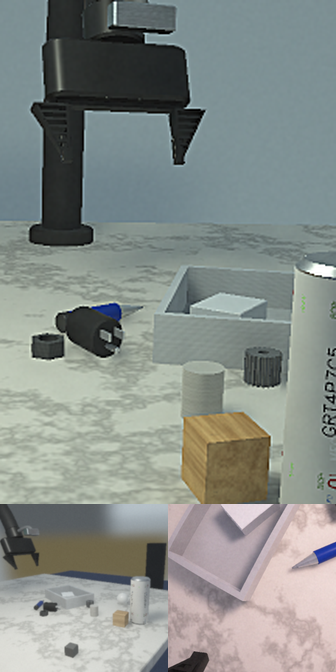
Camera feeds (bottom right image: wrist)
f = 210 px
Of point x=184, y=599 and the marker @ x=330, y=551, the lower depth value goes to the marker @ x=330, y=551.
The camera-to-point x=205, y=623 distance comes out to 27.9 centimetres.
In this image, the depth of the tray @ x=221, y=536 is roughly 27.8 centimetres.
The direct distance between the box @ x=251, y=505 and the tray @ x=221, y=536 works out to 6.1 centimetres.
